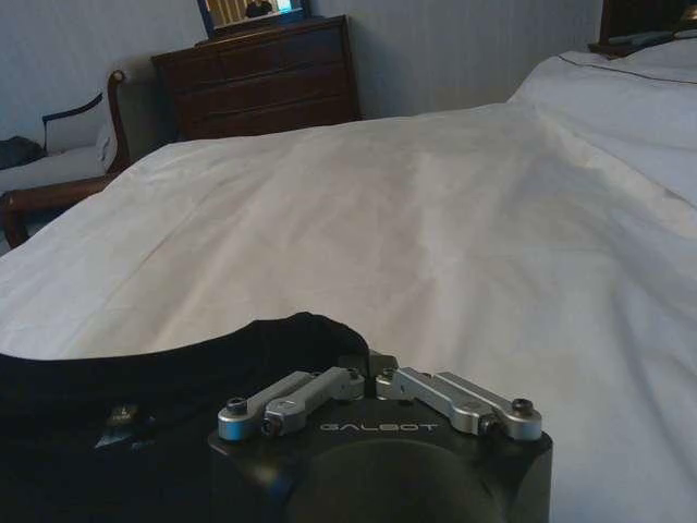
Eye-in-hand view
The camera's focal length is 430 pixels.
Check whether the distance from the camera to the point at 459,132 is below 0.5 m.
(A) Yes
(B) No
(B)
Estimate the camera's range to the point at 87,110.
(A) 2.96 m
(B) 5.61 m
(C) 10.64 m
(A)
Which is the more distant of the point at 535,235 and the point at 249,236?
(A) the point at 535,235
(B) the point at 249,236
(B)
what depth is the point at 498,68 at
(A) 2.75 m
(B) 5.98 m
(C) 0.58 m
(D) 1.26 m
(A)
For the point at 546,31 and the point at 172,149, whose distance to the camera is larger?
(A) the point at 172,149
(B) the point at 546,31
(B)
Estimate how far the point at 459,132 lies from the point at 87,110 in the physical scene.
(A) 2.06 m
(B) 4.39 m
(C) 3.01 m
(D) 1.41 m
(C)
